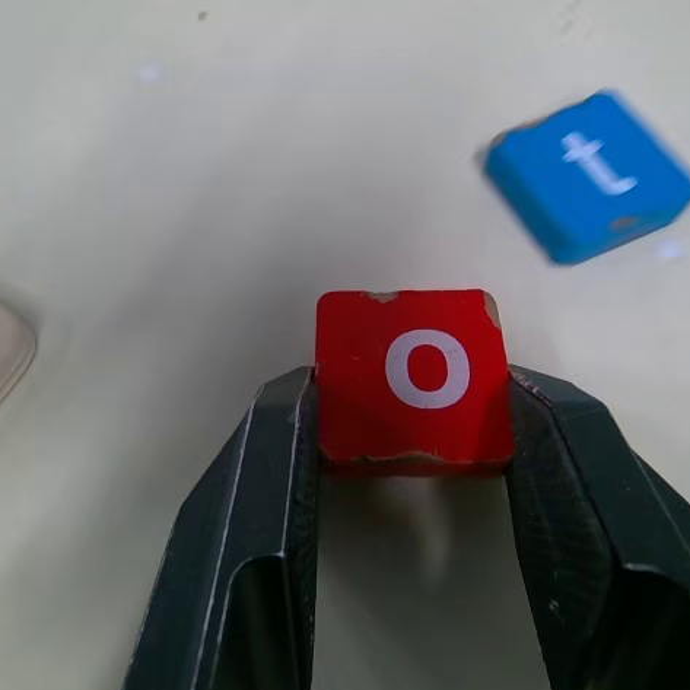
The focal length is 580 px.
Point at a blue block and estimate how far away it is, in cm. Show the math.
Pixel: (585, 175)
Edge pixels: (525, 223), (648, 133)
Size in pixels = √((648 - 525)² + (223 - 133)²) = 152 px
Physical size ≈ 3.4 cm
Depth = focal length · physical size / size in pixels = 580 · 3.4 / 152 = 13.0 cm
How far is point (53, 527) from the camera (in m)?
0.101
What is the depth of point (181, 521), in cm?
6.6
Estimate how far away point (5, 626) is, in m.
0.094
